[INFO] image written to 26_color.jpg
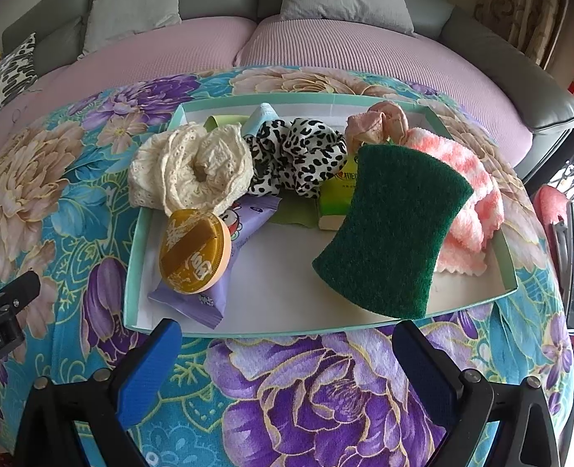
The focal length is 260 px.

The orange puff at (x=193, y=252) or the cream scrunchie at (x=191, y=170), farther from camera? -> The cream scrunchie.
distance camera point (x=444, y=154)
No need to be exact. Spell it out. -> Sixteen centimetres.
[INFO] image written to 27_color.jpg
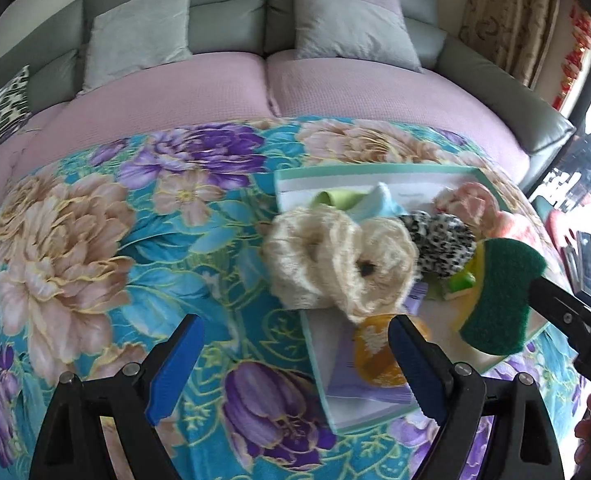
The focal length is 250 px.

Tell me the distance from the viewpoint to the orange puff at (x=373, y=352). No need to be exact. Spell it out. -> Fourteen centimetres.
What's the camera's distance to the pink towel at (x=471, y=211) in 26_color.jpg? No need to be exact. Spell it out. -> Sixteen centimetres.
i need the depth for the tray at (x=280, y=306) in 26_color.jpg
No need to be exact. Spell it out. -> Sixteen centimetres.
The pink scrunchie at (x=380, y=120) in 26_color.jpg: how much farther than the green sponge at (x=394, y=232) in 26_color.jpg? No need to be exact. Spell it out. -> Three centimetres.
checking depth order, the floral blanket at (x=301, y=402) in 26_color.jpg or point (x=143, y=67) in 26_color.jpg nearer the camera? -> The floral blanket at (x=301, y=402) in 26_color.jpg.
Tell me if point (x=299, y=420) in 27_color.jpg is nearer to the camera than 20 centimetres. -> Yes.
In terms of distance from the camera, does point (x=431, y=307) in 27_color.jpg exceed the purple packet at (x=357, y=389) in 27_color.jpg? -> Yes.
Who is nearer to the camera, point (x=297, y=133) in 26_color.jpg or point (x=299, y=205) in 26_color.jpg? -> Point (x=297, y=133) in 26_color.jpg.
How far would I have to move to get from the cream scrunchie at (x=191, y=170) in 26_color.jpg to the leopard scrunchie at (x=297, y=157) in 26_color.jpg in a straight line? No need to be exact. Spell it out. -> Seven centimetres.
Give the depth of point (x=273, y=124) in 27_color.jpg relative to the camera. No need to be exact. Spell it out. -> Thirty-four centimetres.
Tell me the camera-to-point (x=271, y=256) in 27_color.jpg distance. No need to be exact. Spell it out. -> Seventeen centimetres.
